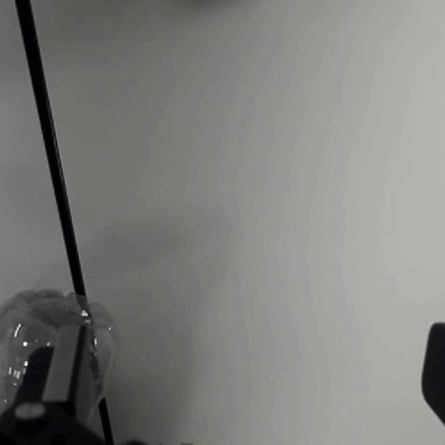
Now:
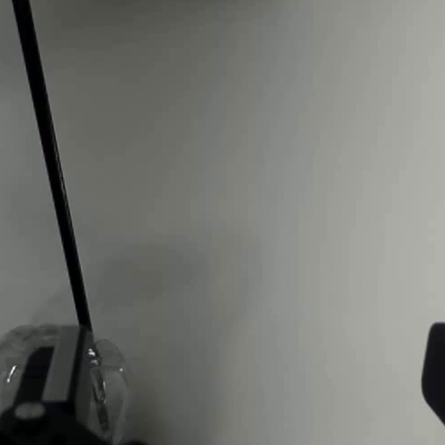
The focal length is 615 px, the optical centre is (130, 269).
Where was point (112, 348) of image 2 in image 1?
[103, 310]
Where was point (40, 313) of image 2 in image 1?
[40, 279]
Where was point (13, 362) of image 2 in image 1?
[18, 321]
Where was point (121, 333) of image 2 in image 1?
[112, 297]
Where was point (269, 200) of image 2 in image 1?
[242, 181]
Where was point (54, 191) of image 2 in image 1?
[54, 174]
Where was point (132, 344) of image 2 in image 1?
[121, 307]
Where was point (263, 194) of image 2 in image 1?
[237, 176]
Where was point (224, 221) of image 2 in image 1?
[202, 200]
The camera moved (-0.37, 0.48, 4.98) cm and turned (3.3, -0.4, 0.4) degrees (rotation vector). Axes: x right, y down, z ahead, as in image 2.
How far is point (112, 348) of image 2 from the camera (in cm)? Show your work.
Same point in image 1: (103, 310)
Lens distortion: small
Without the rotation = (103, 310) rotated by (-3.3, 0.4, -0.4) degrees = (108, 346)
Shift in x = 108 - 112 = -4 px, too small to triangulate
Estimated depth ~ 34.2 cm
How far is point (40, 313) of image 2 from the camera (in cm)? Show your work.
Same point in image 1: (40, 279)
Lens distortion: small
Without the rotation = (40, 279) rotated by (-3.3, 0.4, -0.4) degrees = (44, 315)
Shift in x = 44 - 40 = 4 px, too small to triangulate
Estimated depth ~ 32.7 cm
